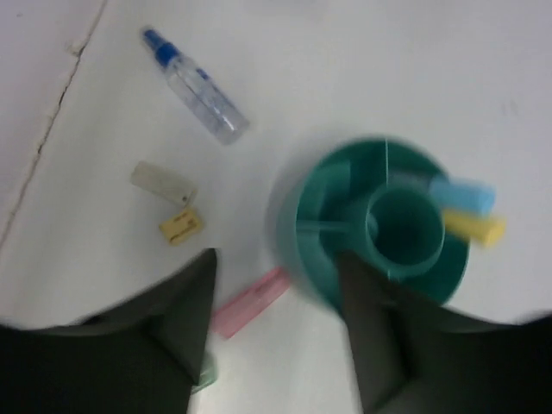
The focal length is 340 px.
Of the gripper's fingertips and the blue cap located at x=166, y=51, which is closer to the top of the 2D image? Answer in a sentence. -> The blue cap located at x=166, y=51 is closer to the top edge than the gripper's fingertips.
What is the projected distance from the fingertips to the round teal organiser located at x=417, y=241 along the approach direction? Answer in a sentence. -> In the gripper's forward direction, the gap from the tips to the round teal organiser measures 6.5 cm.
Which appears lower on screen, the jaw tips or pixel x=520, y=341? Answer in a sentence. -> In the camera image, pixel x=520, y=341 appears lower than the jaw tips.
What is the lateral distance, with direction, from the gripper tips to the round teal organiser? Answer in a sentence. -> To be in line with the round teal organiser, the fingertips should slide 10.3 cm right.
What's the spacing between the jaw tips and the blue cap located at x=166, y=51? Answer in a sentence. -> The distance from the fingertips to the blue cap located at x=166, y=51 is 25.4 cm.
